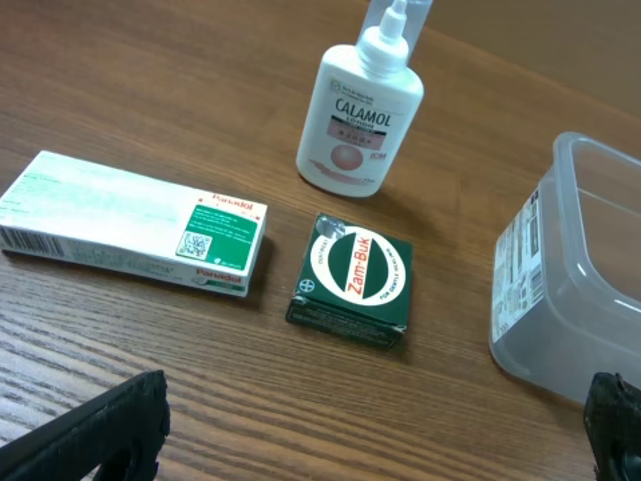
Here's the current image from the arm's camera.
<question>Planning a pinch grasp: is the white-and-green carton at x=86, y=213 narrower than the 0.83 inches finger gap? Write 1 for yes and 0 for no.</question>
<answer>0</answer>
<question>Between the white-and-green carton at x=86, y=213 and the Calamol bottle at x=368, y=90, which is nearer the lens?</question>
<answer>The white-and-green carton is nearer.</answer>
<question>From this vantage point, how far off is the small green Zam-Buk box at x=349, y=300?</question>
<answer>The depth is 8.9 inches.</answer>
<question>Give your best guess for how wide the small green Zam-Buk box at x=349, y=300 is.</question>
<answer>Close to 2.4 inches.</answer>
